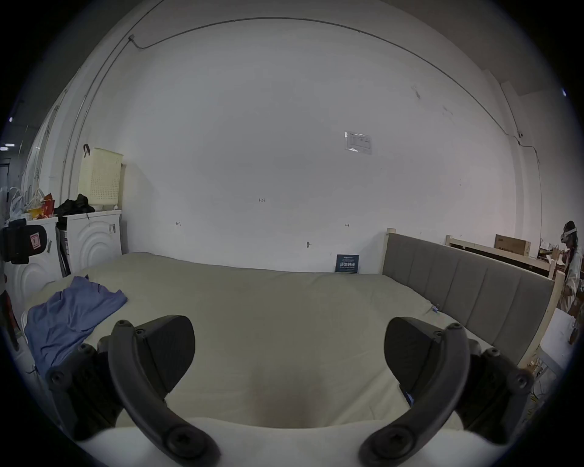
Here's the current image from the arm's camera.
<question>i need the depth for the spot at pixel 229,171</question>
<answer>1088 mm or so.</answer>
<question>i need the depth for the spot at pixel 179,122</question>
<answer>1001 mm or so.</answer>
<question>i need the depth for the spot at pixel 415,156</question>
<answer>1148 mm or so.</answer>
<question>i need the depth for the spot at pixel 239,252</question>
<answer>1156 mm or so.</answer>
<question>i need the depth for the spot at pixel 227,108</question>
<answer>1020 mm or so.</answer>
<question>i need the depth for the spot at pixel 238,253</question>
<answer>1156 mm or so.</answer>
